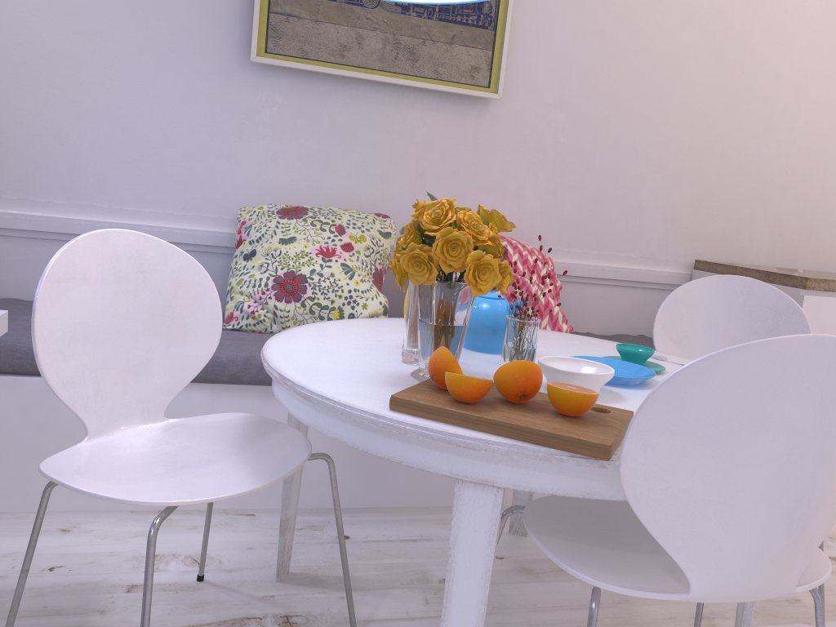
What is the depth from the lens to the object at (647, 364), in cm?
170.7
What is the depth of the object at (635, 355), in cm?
170.4
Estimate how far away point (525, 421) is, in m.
1.163
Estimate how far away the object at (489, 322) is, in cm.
173.3
